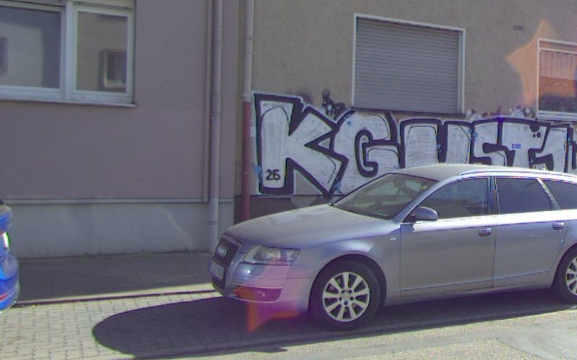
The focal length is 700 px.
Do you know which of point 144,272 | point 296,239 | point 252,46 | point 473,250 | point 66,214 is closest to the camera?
point 296,239

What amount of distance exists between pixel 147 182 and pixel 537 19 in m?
7.33

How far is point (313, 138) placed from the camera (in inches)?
430

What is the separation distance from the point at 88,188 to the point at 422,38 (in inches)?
221

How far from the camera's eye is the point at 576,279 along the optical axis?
7.41 meters

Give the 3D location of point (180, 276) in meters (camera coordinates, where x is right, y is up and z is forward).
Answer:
(-1.19, -1.07, 8.58)

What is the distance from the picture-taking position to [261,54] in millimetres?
10718

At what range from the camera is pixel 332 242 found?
6418 mm

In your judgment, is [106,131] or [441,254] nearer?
[441,254]

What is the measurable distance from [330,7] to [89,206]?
4.48 metres

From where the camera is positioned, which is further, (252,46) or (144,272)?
(252,46)

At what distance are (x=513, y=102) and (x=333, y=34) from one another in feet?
11.9

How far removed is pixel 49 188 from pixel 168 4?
9.24 feet

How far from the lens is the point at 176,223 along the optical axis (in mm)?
10442

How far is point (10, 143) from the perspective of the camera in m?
9.74

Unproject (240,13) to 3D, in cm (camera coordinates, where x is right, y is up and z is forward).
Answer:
(-66, 236, 1055)

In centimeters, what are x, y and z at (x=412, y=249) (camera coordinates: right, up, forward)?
(119, -65, 667)

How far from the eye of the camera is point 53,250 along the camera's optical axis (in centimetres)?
1004

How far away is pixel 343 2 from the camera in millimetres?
11094

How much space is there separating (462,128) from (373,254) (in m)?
5.95

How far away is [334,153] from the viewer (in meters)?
11.1

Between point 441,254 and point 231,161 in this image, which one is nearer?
point 441,254

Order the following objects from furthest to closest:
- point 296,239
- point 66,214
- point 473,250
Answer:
point 66,214
point 473,250
point 296,239
